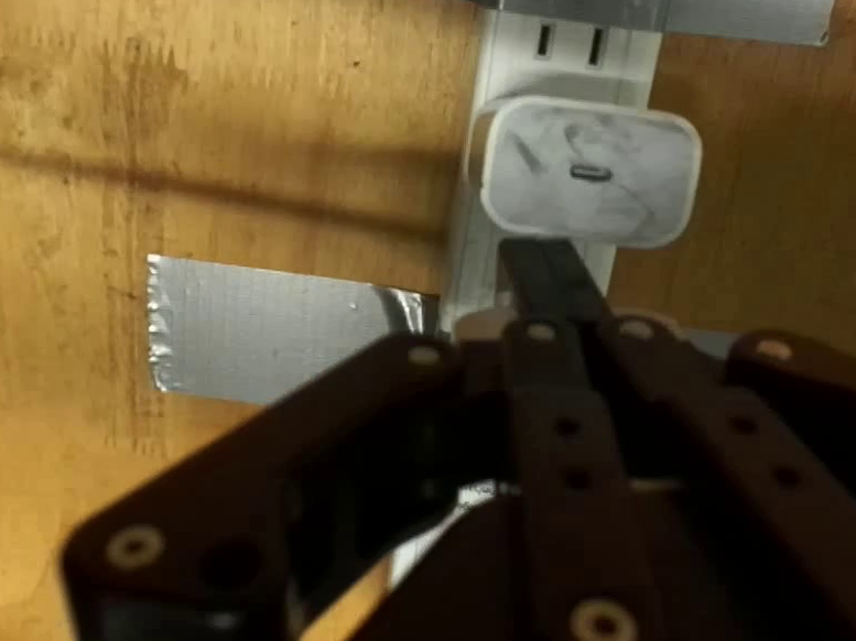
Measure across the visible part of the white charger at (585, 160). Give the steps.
True span ≈ 2.8 cm
Opposite edges: (574, 241), (594, 103)
Apparent span = √((594 − 574)² + (241 − 103)²) = 139 px
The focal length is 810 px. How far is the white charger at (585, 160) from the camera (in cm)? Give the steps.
Depth = focal length × true span ÷ apparent span = 810 × 2.8 ÷ 139 = 16.3 cm
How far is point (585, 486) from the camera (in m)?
0.088
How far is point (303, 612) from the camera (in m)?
0.087
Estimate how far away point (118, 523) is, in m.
0.085
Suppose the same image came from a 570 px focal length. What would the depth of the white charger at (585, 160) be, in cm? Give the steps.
Depth = focal length × true span ÷ apparent span = 570 × 2.8 ÷ 139 = 11.5 cm
